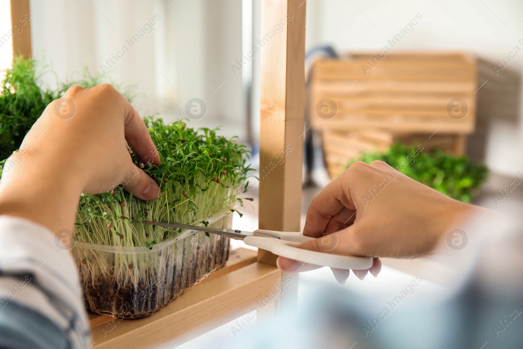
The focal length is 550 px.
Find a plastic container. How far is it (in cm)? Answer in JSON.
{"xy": [149, 270], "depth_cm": 45.1}
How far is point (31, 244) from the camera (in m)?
0.31
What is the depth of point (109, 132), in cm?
39.2
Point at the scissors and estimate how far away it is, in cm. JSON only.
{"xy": [279, 246], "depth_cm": 42.3}
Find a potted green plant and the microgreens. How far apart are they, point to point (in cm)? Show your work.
Potted green plant: at (157, 251), depth ≈ 45.1 cm
Microgreens: at (175, 185), depth ≈ 45.7 cm
Difference across the image ≈ 5.5 cm
Depth difference = 45.7 − 45.1 = 0.6 cm
Straight-line distance = √(difference across the image² + depth difference²) = √(5.5² + 0.6²) = 5.5 cm
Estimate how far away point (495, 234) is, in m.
0.40
